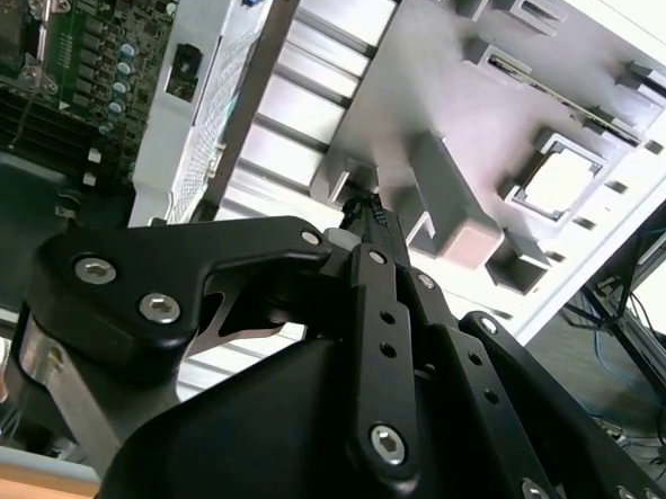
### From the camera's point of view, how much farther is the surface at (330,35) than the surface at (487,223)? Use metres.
0.081 m

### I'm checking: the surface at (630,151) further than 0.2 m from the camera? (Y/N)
Y

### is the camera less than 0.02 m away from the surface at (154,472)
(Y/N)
N

